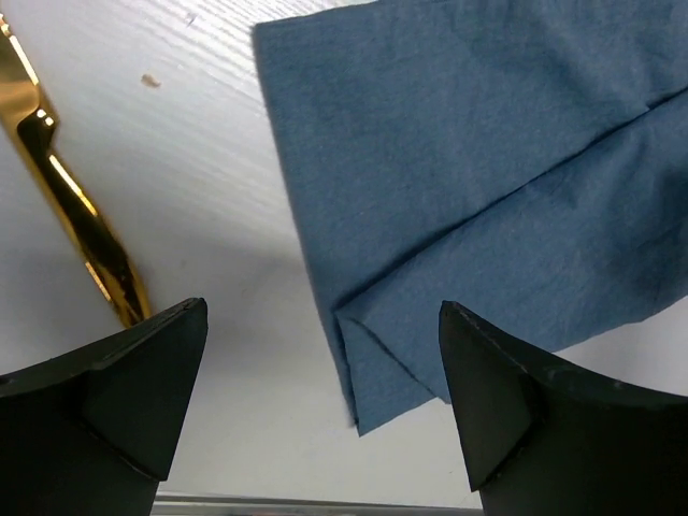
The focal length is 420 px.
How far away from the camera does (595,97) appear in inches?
9.87

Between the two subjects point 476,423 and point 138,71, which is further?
point 138,71

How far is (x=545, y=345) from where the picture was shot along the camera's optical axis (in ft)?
0.99

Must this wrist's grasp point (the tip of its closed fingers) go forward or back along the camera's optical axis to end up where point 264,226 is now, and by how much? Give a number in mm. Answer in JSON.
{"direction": "forward", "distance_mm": 58}

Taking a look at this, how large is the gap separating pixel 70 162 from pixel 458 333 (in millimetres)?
162

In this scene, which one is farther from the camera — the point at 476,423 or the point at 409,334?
the point at 409,334

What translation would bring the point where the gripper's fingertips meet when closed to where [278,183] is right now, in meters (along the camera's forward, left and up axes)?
(0.053, 0.022, 0.054)

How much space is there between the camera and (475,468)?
11.0 cm

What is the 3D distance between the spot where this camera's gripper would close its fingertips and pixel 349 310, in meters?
0.09

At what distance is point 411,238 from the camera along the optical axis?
24.0 centimetres

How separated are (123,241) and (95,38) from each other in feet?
0.27

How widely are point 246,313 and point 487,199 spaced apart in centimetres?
15.4

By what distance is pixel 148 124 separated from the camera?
6.82 inches

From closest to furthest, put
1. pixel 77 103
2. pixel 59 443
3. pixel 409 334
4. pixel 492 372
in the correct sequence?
pixel 59 443 → pixel 492 372 → pixel 77 103 → pixel 409 334

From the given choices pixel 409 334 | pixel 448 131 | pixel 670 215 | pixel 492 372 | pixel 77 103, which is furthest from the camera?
pixel 670 215

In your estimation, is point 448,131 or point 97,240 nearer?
point 97,240

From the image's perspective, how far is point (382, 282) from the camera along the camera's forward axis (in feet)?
0.77

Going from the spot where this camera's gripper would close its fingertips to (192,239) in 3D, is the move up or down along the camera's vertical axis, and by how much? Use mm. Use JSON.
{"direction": "up", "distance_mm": 27}

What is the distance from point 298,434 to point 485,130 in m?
0.21

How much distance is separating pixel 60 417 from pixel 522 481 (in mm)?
87

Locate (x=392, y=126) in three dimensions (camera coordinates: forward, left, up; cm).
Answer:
(21.2, -2.9, 6.8)

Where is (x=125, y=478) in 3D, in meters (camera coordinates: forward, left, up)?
(0.094, 0.048, -0.049)

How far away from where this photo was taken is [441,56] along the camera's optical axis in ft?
0.68

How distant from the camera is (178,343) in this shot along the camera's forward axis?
0.412ft

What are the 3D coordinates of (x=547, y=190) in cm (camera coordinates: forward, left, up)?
(26.1, -13.2, 4.4)

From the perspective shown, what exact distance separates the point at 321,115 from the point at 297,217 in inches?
1.98

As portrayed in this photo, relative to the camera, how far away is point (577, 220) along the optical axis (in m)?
0.28
